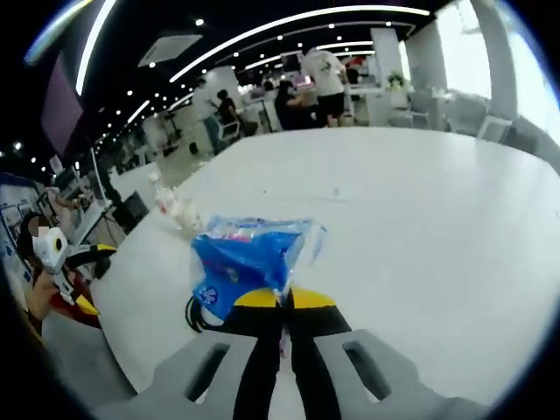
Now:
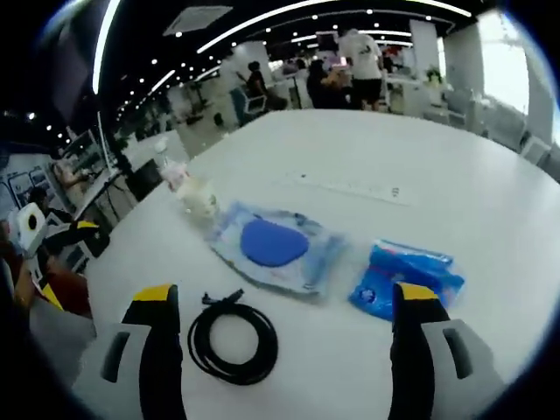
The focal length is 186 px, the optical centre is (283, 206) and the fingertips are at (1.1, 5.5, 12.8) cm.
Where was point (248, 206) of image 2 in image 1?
[225, 217]
